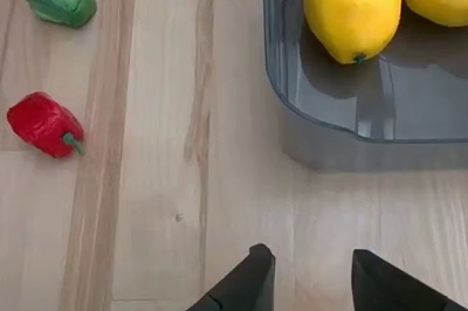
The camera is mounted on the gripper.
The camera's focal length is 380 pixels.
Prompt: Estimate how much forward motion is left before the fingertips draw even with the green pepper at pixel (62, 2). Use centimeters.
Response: 13.5 centimeters

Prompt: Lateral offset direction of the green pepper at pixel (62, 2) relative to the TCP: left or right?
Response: Left

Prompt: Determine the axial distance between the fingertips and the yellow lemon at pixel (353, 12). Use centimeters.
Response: 10.3 centimeters

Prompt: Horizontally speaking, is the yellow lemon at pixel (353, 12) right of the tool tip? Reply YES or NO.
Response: YES

